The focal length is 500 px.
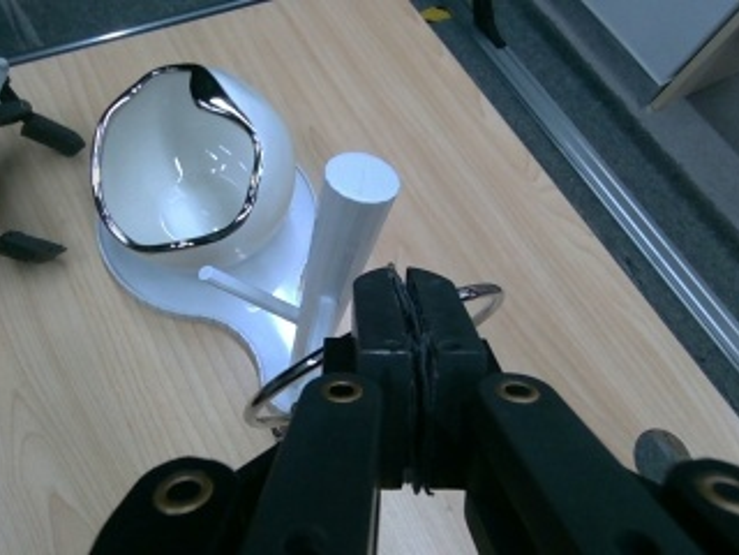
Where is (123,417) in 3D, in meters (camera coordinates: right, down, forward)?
(-0.165, 0.094, 0.330)

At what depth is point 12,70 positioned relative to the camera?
1.385 ft

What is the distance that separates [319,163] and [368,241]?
0.312 m

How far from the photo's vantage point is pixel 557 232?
45.9 cm

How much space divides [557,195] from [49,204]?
1.430ft

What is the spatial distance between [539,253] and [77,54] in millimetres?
450

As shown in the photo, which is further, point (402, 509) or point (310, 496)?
point (402, 509)

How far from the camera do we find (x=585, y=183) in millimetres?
1327

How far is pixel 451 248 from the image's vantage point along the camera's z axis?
16.99 inches

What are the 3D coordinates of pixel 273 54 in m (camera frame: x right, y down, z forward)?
(-0.093, -0.216, 0.481)

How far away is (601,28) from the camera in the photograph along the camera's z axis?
60.41 inches

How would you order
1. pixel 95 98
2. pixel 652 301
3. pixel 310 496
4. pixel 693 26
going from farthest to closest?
1. pixel 693 26
2. pixel 652 301
3. pixel 95 98
4. pixel 310 496

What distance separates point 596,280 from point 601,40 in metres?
1.377

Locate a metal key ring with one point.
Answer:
[278, 385]

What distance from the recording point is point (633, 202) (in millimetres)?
1290

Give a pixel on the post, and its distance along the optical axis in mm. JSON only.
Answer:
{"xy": [347, 230], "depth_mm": 138}

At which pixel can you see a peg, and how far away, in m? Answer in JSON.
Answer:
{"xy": [248, 290], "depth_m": 0.220}

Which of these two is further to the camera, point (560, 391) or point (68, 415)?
point (560, 391)

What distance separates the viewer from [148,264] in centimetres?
36.2

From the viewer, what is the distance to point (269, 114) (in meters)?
0.311
